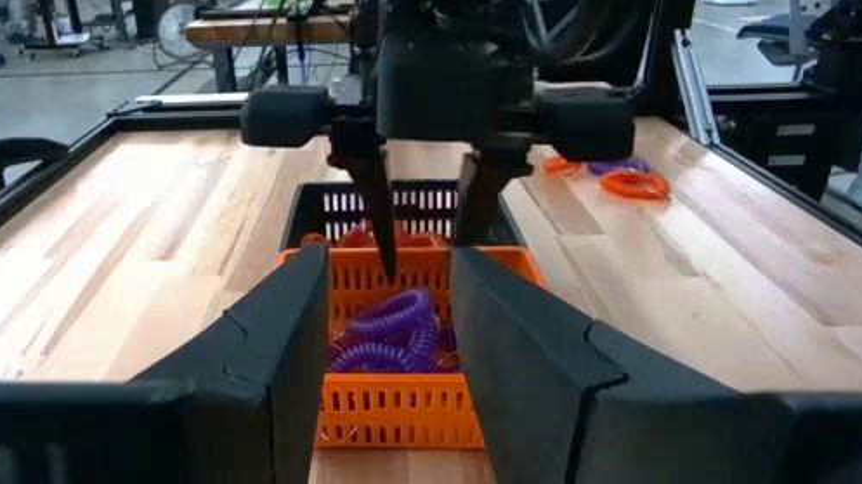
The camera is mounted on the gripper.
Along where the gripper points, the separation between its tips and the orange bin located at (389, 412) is twelve centimetres.
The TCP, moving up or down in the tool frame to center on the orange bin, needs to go fourteen centimetres down.
